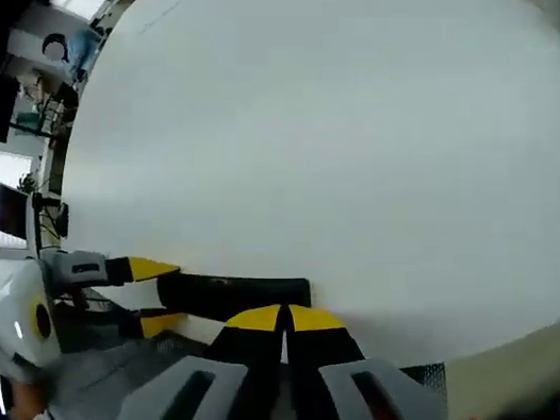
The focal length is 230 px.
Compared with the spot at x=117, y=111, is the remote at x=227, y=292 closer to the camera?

yes

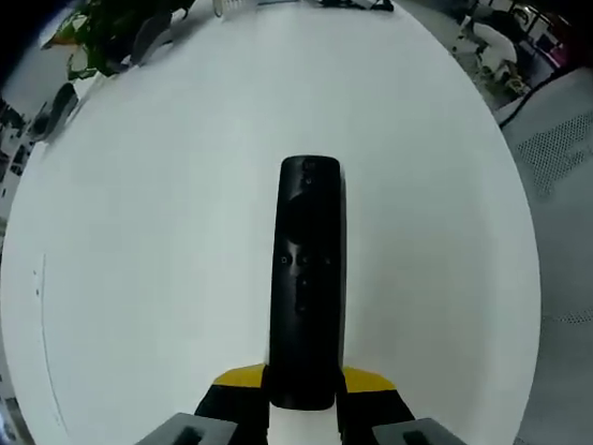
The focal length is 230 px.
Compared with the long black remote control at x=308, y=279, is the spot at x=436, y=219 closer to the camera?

no

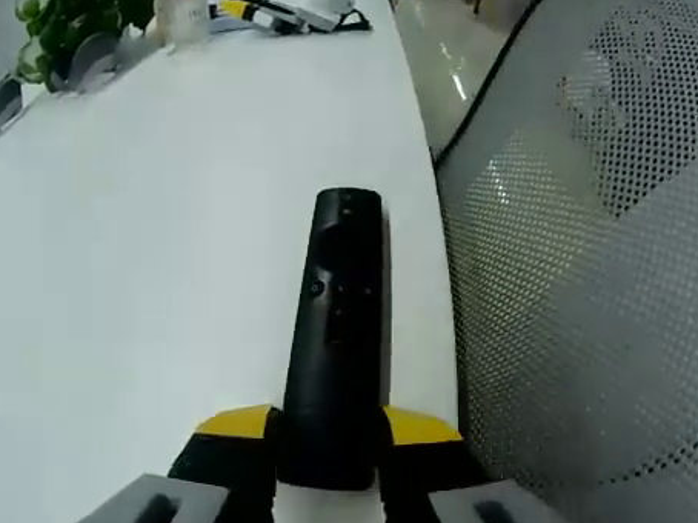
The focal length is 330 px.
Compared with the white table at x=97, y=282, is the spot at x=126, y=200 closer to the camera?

no

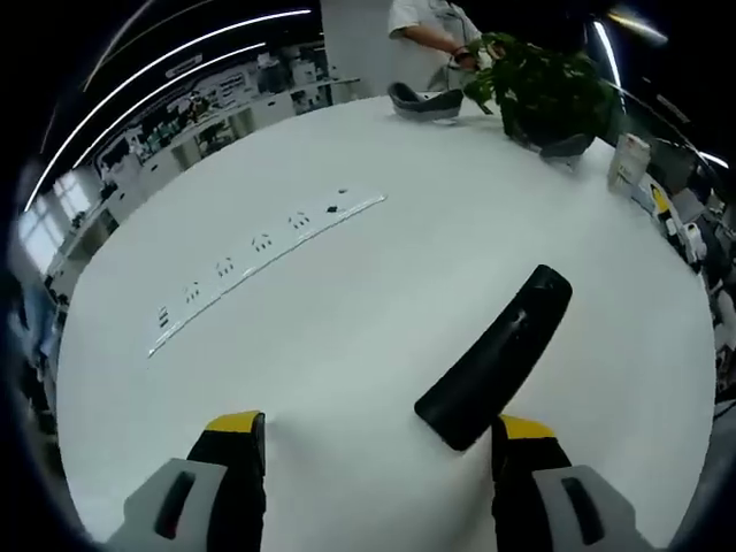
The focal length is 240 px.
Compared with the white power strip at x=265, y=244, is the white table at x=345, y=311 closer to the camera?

yes

